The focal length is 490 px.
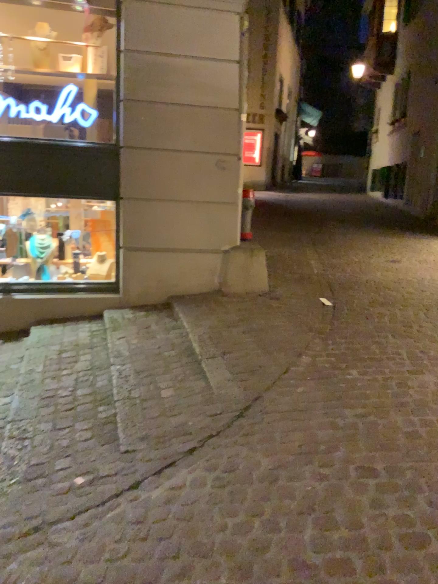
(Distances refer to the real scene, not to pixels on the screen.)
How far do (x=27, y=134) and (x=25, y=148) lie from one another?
0.14 meters

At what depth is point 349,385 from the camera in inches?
118

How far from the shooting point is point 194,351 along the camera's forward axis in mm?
3619

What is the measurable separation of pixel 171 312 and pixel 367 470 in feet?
8.69

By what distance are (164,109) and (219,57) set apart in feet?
2.30

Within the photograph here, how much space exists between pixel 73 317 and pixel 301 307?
216cm

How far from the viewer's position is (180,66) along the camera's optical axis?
4.45 meters

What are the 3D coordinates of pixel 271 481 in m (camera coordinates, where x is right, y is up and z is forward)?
(0.24, -0.87, 2.15)

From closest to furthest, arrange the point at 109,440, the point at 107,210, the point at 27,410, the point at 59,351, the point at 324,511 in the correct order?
the point at 324,511, the point at 109,440, the point at 27,410, the point at 59,351, the point at 107,210

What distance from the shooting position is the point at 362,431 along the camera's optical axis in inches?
97.4

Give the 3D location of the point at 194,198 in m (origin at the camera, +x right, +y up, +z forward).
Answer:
(-0.24, 0.85, 4.74)

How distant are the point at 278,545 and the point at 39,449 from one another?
1432mm

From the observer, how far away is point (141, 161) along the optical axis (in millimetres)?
4562

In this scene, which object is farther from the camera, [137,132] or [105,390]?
[137,132]

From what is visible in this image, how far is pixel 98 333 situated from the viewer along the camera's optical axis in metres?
4.20

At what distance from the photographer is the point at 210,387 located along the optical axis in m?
3.10

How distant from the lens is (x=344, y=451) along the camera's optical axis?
2.32 m

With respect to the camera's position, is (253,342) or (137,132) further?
(137,132)

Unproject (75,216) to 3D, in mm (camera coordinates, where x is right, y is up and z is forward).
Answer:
(-1396, 673, 4742)

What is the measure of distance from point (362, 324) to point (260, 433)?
5.92ft

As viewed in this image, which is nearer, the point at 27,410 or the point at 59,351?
the point at 27,410

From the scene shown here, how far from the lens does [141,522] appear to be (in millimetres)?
1982

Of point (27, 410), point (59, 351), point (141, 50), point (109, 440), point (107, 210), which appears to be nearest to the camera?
point (109, 440)
